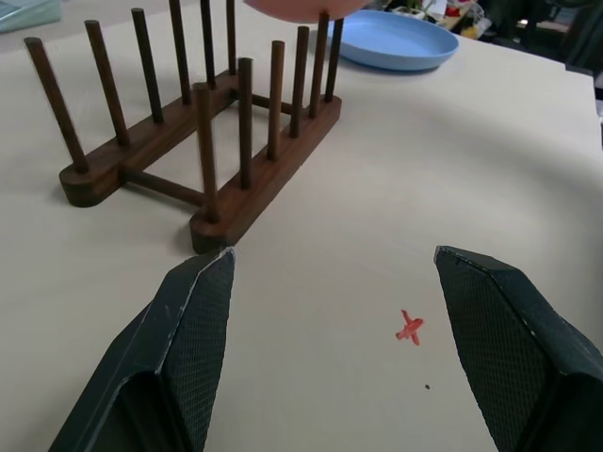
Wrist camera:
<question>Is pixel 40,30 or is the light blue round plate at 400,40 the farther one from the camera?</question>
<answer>light blue round plate at 400,40</answer>
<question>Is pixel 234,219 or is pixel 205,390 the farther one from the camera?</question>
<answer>pixel 234,219</answer>
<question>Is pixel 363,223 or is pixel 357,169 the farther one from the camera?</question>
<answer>pixel 357,169</answer>
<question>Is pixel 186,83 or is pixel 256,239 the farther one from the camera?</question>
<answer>pixel 186,83</answer>
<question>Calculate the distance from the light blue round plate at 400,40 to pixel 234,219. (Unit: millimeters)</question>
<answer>479</answer>
